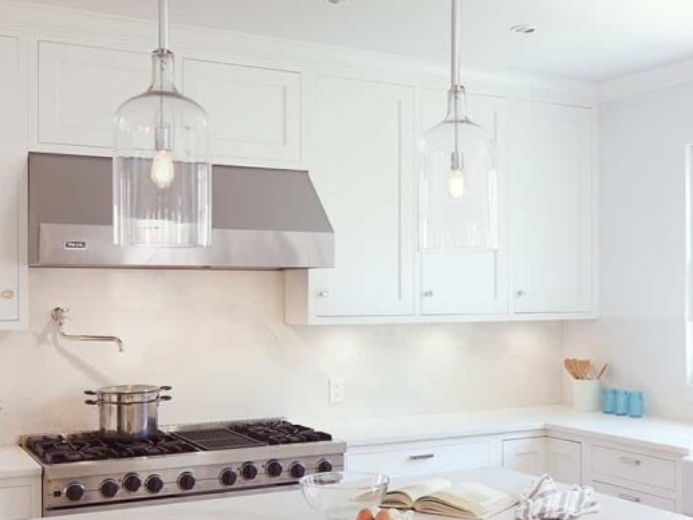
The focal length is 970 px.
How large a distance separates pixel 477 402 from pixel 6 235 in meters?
2.62

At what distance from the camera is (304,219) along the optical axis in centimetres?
434

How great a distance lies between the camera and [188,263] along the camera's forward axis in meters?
4.07

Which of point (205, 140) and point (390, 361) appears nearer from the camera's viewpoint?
point (205, 140)

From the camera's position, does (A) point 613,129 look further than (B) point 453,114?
Yes

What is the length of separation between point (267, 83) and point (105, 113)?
2.42 ft

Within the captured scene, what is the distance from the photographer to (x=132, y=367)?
450 cm

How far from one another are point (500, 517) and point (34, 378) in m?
2.52

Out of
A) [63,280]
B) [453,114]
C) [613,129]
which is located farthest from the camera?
[613,129]

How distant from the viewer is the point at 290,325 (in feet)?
15.8

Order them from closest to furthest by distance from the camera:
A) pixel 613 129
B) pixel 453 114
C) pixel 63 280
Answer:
pixel 453 114 → pixel 63 280 → pixel 613 129

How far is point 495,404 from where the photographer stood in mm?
5382

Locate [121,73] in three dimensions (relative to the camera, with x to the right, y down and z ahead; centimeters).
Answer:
(-93, -78, 420)

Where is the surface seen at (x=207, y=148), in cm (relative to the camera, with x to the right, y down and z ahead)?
(-30, -24, 215)

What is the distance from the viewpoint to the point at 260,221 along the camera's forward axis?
4221 millimetres

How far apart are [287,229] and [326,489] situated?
1835mm

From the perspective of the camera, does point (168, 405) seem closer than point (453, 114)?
No

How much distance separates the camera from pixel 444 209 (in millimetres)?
2486

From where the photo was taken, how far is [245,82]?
175 inches

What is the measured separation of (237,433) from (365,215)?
118 centimetres

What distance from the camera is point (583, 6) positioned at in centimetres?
386

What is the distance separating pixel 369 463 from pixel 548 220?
1.73 meters

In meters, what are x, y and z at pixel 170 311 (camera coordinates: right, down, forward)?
(-0.81, 0.24, 4.57)
